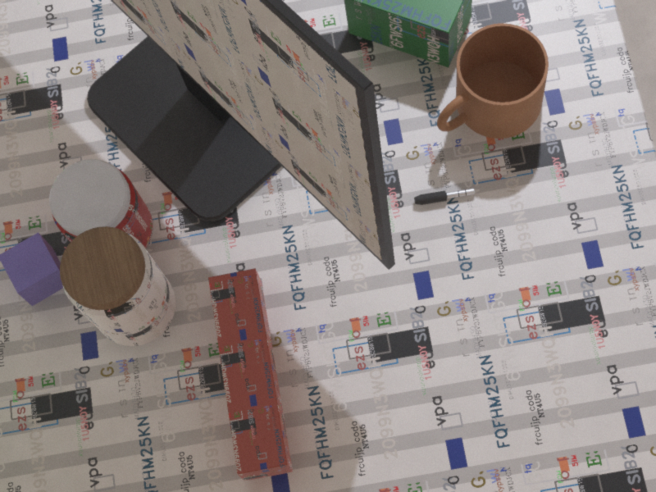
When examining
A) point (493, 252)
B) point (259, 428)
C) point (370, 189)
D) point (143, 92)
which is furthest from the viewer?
point (143, 92)

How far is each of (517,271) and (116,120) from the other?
18.08 inches

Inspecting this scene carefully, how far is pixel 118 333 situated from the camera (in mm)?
1211

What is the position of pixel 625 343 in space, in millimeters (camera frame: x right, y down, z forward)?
(294, 97, 1220)

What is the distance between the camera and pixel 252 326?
1.214 m

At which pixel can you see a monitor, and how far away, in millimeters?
(262, 95), 1025 millimeters

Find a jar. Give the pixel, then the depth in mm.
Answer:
(98,201), 1206 mm

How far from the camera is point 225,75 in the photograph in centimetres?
108.4

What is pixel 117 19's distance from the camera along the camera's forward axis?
1391mm

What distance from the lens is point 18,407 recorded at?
1.255m

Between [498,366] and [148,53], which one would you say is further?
[148,53]

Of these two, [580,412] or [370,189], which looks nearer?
[370,189]

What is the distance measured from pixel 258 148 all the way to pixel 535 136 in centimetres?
29.3

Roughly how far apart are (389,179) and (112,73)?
331 mm

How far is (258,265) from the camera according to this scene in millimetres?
1281

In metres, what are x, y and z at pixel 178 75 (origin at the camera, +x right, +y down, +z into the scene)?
(-0.164, -0.187, 1.350)

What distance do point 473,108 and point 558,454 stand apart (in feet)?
1.168

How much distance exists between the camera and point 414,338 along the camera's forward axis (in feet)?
4.073

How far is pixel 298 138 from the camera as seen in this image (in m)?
1.040
